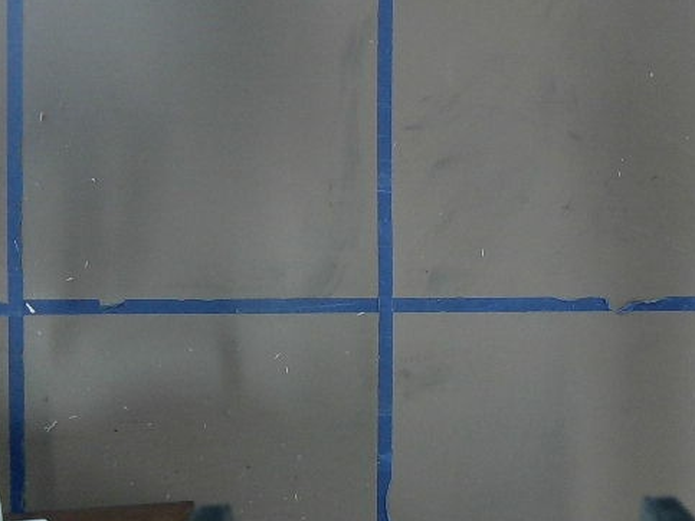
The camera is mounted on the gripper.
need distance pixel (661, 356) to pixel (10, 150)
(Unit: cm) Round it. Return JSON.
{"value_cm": 46}
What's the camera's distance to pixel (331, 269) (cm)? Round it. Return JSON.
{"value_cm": 45}
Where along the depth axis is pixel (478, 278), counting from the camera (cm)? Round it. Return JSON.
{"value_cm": 45}
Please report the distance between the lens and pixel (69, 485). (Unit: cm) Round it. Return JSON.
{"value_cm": 45}
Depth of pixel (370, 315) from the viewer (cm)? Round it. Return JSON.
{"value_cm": 45}
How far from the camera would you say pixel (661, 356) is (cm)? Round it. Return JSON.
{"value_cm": 45}
